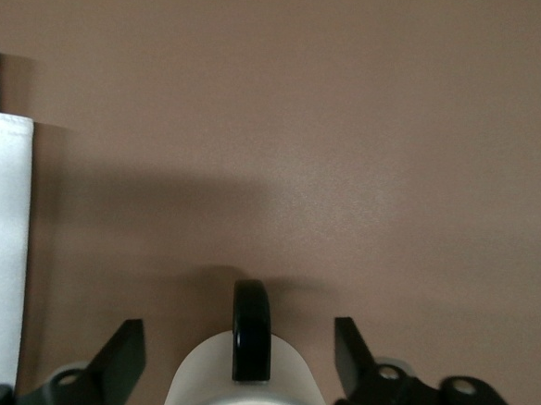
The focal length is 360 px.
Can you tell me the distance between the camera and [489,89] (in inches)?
9.33

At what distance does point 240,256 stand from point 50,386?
4.99 inches

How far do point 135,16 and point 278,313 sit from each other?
202 mm

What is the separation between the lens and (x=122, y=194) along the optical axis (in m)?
0.212

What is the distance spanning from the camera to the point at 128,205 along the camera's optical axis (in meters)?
0.212

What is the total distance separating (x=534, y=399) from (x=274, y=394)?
20.4 cm

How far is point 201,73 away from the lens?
21.8 centimetres

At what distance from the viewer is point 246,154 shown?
220 millimetres

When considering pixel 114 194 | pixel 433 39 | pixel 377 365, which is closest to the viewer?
pixel 377 365

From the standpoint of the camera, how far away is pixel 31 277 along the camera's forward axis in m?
0.207

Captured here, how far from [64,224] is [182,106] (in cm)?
9.9

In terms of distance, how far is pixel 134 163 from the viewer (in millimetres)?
213

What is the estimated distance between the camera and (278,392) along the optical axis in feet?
0.466

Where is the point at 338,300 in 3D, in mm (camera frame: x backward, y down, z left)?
(-225, 61, -42)

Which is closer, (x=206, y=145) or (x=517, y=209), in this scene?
(x=206, y=145)

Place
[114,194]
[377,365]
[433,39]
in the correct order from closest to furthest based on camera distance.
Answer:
1. [377,365]
2. [114,194]
3. [433,39]

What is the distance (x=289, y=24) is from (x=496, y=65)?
141 millimetres

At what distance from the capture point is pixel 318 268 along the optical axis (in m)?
0.224

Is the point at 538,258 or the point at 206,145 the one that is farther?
the point at 538,258

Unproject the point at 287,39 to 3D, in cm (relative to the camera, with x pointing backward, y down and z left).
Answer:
(-22.3, -10.3, -1.1)

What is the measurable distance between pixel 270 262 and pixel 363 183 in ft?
0.251

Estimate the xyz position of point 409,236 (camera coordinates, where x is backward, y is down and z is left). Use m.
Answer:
(-0.230, 0.022, -0.089)
